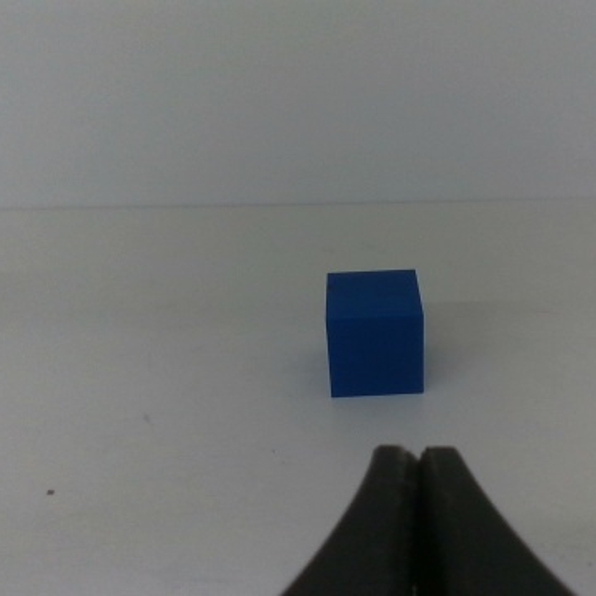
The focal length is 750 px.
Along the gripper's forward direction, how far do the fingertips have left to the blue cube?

254 mm

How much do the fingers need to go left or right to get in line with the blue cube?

7 mm to the left

